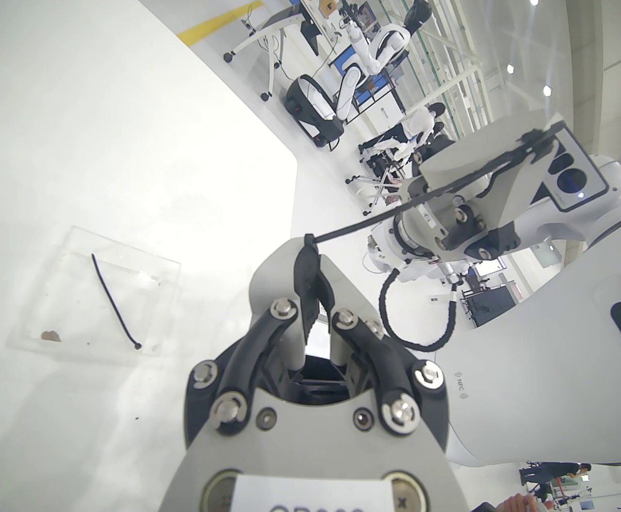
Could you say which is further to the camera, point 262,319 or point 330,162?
point 330,162

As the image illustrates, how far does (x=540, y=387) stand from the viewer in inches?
10.40

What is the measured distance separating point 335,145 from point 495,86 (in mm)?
4180

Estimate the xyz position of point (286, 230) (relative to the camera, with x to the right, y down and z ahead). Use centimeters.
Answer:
(-6.1, -5.3, 48.4)

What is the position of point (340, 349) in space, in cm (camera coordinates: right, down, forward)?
(0.9, 3.6, 8.8)

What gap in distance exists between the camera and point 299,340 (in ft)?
0.301

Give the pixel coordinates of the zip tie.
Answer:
[350, 227]

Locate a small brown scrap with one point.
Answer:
(50, 335)

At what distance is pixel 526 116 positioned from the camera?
88 millimetres

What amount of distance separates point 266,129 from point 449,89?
601.9cm

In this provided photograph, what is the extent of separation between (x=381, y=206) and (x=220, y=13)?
2.942 metres

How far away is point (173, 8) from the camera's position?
5.268ft

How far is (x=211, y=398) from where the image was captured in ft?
0.217

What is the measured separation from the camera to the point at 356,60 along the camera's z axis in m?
2.140

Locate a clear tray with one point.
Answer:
(124, 249)

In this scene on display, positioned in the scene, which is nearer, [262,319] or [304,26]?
[262,319]

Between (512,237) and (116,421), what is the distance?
0.316 metres

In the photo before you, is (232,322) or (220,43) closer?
(232,322)

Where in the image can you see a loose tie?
[113, 300]

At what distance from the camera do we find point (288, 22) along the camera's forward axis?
1765 mm

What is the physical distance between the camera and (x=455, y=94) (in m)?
4.755
